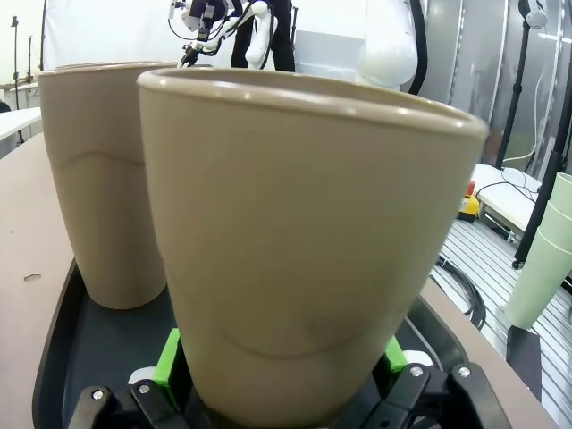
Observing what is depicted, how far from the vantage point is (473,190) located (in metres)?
0.779

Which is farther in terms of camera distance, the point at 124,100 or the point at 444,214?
the point at 124,100

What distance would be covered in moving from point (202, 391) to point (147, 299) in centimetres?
11.7

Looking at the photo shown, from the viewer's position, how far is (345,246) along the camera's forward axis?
2.34 inches

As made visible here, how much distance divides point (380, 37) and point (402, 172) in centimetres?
58.9

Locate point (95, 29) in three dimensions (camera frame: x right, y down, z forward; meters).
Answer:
(-1.364, -1.412, 1.821)

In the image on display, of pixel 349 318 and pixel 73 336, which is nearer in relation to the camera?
pixel 349 318

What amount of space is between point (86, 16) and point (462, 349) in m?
2.730

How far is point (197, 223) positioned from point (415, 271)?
0.160 ft

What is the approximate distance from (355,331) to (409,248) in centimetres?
2.3

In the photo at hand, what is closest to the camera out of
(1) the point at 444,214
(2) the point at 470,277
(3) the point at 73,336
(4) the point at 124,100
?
(1) the point at 444,214

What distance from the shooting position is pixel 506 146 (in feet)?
3.284

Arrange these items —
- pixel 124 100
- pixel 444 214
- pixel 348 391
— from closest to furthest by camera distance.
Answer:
1. pixel 444 214
2. pixel 348 391
3. pixel 124 100

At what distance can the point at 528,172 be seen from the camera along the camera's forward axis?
1.970 meters

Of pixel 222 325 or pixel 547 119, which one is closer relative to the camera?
pixel 222 325

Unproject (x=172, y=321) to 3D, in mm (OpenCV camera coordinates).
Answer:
(-68, 62, 189)

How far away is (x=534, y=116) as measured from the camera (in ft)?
6.024

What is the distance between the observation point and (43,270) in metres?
0.222

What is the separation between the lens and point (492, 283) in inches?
20.63

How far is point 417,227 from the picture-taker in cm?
6.1

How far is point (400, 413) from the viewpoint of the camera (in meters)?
0.073

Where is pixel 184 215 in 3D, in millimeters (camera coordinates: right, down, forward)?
(-20, -1, 65)

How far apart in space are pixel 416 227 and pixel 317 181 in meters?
0.023
